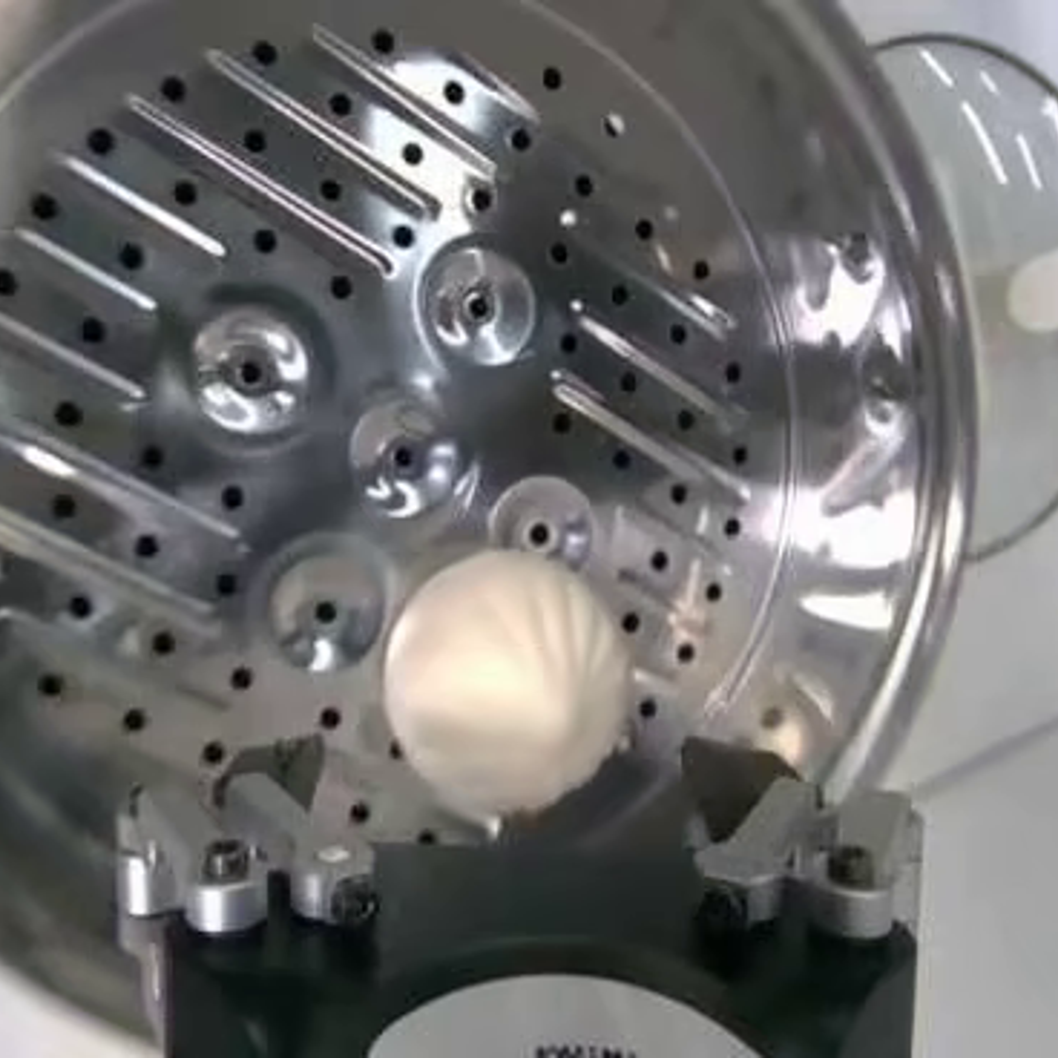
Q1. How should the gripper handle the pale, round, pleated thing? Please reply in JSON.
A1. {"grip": "light, from both sides", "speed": "slow", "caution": "it looks soft, so avoid squeezing or tearing it"}

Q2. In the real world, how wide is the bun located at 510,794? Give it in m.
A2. 0.069

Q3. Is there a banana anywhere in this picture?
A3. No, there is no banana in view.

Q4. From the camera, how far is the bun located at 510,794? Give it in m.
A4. 0.259

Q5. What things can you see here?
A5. Steamer pot, bun, glass lid, gripper

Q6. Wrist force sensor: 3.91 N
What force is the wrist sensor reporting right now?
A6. 3.91 N

